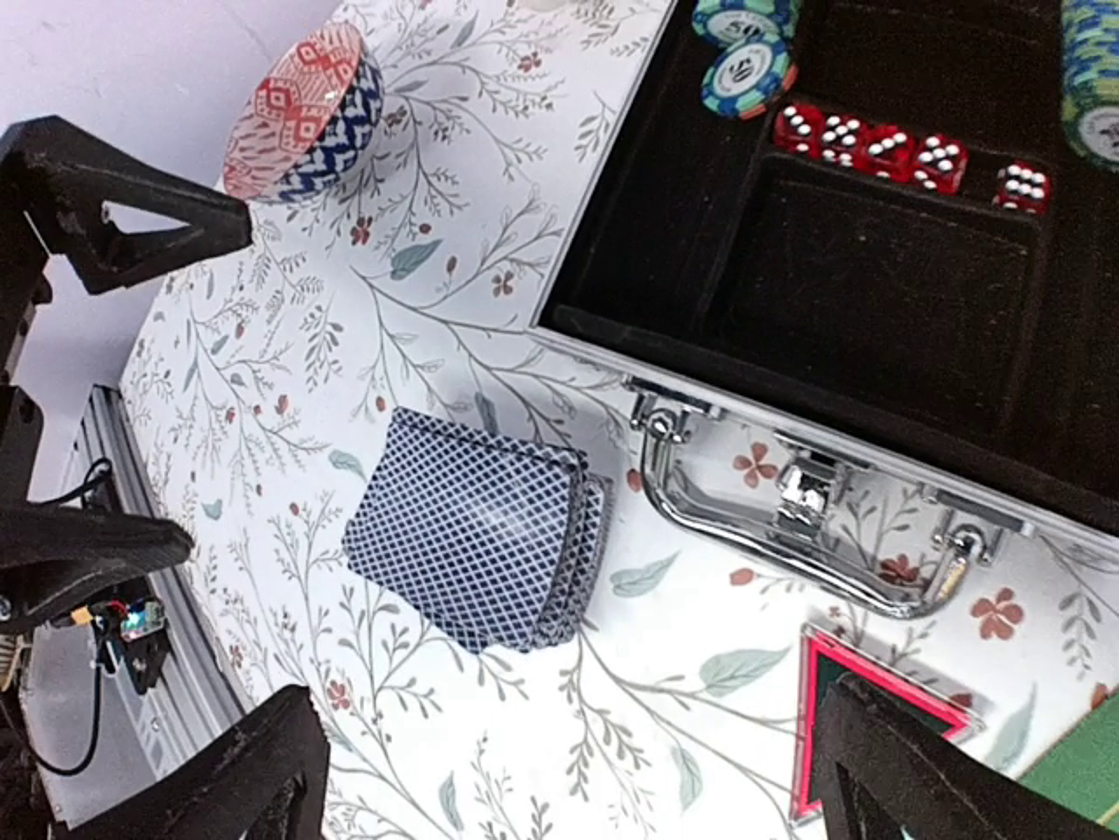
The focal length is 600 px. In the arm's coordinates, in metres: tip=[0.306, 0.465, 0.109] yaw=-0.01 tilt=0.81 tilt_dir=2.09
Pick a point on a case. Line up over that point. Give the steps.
Case: at (918, 336)
Going straight down, the gripper lands at: (716, 641)
Error right in the picture ≈ 0.074 m
Error up in the picture ≈ 0.089 m
Picture right, in the arm's axes = (cos(yaw), sin(yaw)) = (cos(-0.01), sin(-0.01)) = (1.000, -0.010)
Picture up, in the arm's axes = (-sin(yaw), cos(yaw)) = (0.010, 1.000)
Move = error right × picture right + error up × picture up = 0.074 × (1.000, -0.010) + 0.089 × (0.010, 1.000) = (0.075, 0.088) m
Goal = tip + move = (0.306, 0.465) + (0.075, 0.088) = (0.381, 0.553) m
Length of the move = √(0.075² + 0.088²) = 0.116 m
Lined up to begin with (within 0.02 m)? 0.116 ≥ 0.02, so no
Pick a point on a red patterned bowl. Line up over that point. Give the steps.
Red patterned bowl: at (305, 126)
Going straight down, the gripper lands at: (716, 641)
Error right in the picture ≈ -0.221 m
Error up in the picture ≈ 0.289 m
Picture right, in the arm's axes = (cos(yaw), sin(yaw)) = (cos(-0.01), sin(-0.01)) = (1.000, -0.010)
Picture up, in the arm's axes = (-sin(yaw), cos(yaw)) = (0.010, 1.000)
Move = error right × picture right + error up × picture up = -0.221 × (1.000, -0.010) + 0.289 × (0.010, 1.000) = (-0.218, 0.291) m
Goal = tip + move = (0.306, 0.465) + (-0.218, 0.291) = (0.088, 0.756) m
Length of the move = √((-0.218)² + 0.291²) = 0.364 m
Lined up to begin with (within 0.02 m)? 0.364 ≥ 0.02, so no
